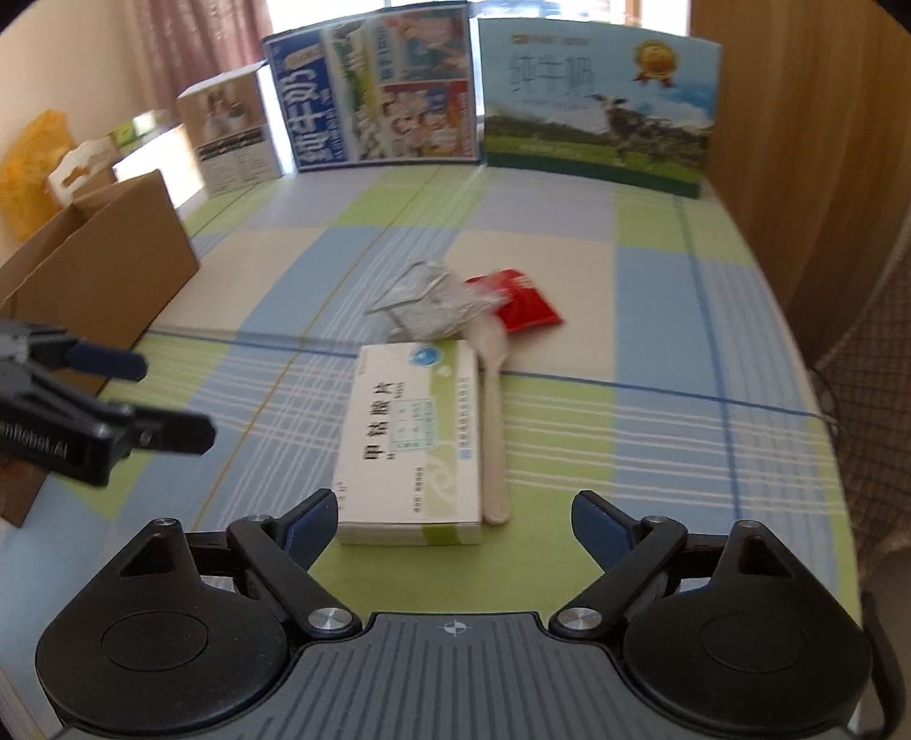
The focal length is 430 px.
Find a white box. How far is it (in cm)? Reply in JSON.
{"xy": [406, 484], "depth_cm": 19.4}
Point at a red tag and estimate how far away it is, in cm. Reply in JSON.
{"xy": [526, 309], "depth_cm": 27.9}
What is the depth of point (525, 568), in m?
0.186
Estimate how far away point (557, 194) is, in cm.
42.2
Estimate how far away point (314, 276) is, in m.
0.354
